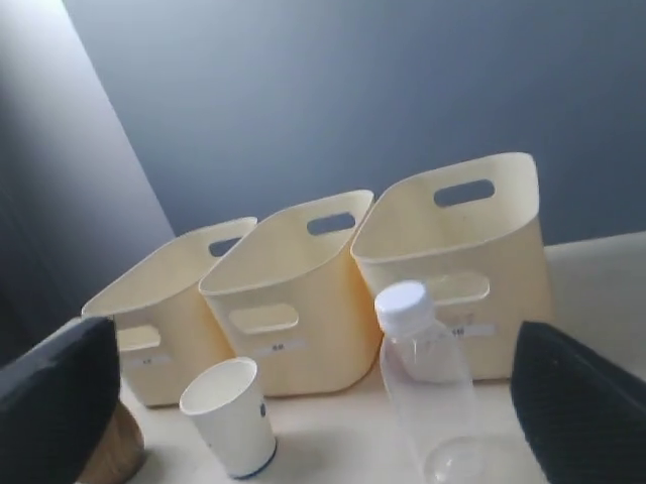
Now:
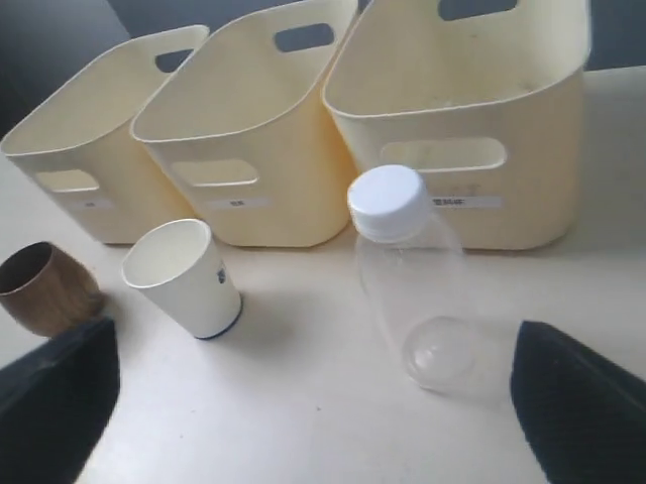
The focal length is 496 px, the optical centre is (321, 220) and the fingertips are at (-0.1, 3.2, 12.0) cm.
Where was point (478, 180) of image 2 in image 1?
[473, 310]
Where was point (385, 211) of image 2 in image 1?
[402, 306]
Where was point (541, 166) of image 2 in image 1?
[519, 295]
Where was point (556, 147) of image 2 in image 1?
[528, 279]
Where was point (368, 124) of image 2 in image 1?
[386, 267]
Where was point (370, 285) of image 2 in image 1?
[395, 394]
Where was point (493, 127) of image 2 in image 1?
[478, 264]
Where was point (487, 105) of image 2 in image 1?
[472, 246]
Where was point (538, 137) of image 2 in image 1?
[512, 270]
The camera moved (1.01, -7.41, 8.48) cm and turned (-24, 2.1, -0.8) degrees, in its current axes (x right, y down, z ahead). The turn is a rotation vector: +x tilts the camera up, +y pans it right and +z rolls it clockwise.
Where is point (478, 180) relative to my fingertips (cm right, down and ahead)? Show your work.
In image 1: (473, 310)
Lens distortion: small
Without the rotation = (473, 310) rotated by (24, -2.1, 0.8) degrees = (455, 101)
Parallax in y = 101 − 180 = -79 px
Pixels from centre = 101 − 220 = -119 px
Depth = (focal length × move down − pixels from centre × move ahead) ÷ parallax = (496 × (-7.41) − (-119) × 8.48) ÷ (-79) = (-3675.36 − (-1009.12)) ÷ (-79) = -2666.24 ÷ (-79) = 33.7 cm
Right of the camera = (x − centre x) × depth ÷ focal length = (478 − 321) × 33.7 ÷ 496 = 10.7 cm
Down from the camera = (y − centre y) × depth ÷ focal length = (180 − 220) × 33.7 ÷ 496 = -2.7 cm
From the fingertips = (right, down, depth) − fingertips = (10.7, -2.7, 33.7) − (-0.1, 3.2, 12.0) = (10.8, -5.9, 21.7) cm
Is that point where the fingertips would close? no
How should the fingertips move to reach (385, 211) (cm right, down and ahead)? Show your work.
In image 1: (402, 306)
Lens distortion: small
Without the rotation = (402, 306) rotated by (24, -2.1, 0.8) degrees = (385, 96)
Parallax in y = 96 − 211 = -115 px
Pixels from centre = 96 − 220 = -124 px
Depth = (focal length × move down − pixels from centre × move ahead) ÷ parallax = (496 × (-7.41) − (-124) × 8.48) ÷ (-115) = (-3675.36 − (-1051.52)) ÷ (-115) = -2623.84 ÷ (-115) = 22.8 cm
Right of the camera = (x − centre x) × depth ÷ focal length = (385 − 321) × 22.8 ÷ 496 = 2.9 cm
Down from the camera = (y − centre y) × depth ÷ focal length = (211 − 220) × 22.8 ÷ 496 = -0.4 cm
From the fingertips = (right, down, depth) − fingertips = (2.9, -0.4, 22.8) − (-0.1, 3.2, 12.0) = (3.0, -3.6, 10.8) cm
Is that point where the fingertips would close? no
